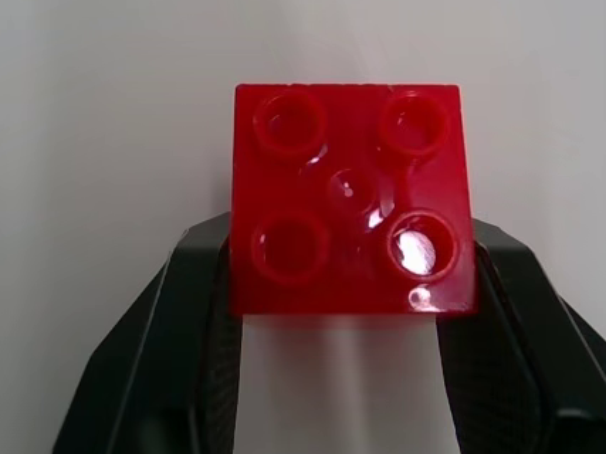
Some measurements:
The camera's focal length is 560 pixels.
Before the grasp: does the red cube located at (x=351, y=199) fit within a 10 millimeters grip aperture?
Nope.

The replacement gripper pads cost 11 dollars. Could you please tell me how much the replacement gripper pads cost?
11 dollars

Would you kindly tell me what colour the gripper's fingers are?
Black

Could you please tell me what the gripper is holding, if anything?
A red toy brick

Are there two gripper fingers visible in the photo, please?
Yes, there are two

